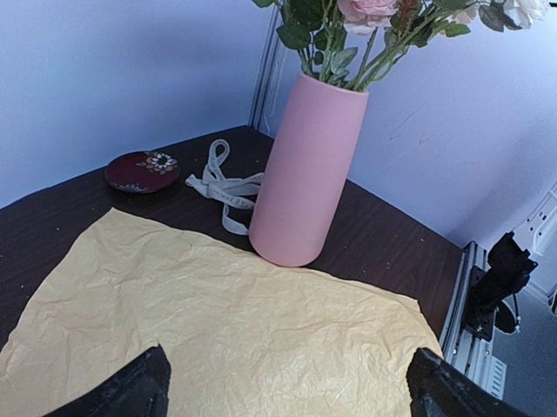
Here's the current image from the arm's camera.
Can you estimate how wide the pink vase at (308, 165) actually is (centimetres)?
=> 10.2 cm.
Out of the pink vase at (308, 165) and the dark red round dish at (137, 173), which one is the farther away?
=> The dark red round dish.
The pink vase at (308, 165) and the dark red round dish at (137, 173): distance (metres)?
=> 0.380 m.
